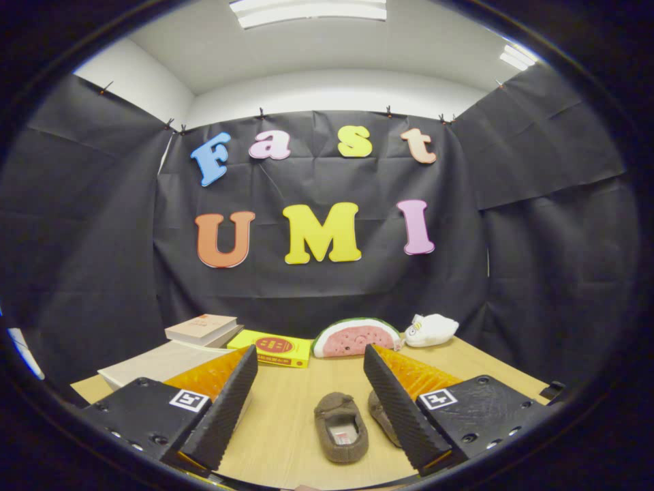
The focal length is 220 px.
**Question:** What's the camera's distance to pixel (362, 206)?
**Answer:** 105.2 centimetres

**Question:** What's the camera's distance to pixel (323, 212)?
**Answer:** 104.0 centimetres

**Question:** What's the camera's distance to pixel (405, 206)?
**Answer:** 105.3 centimetres

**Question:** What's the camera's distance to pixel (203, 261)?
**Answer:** 99.4 centimetres

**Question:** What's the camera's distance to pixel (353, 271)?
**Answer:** 99.2 centimetres

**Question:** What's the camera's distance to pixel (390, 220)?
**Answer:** 103.9 centimetres

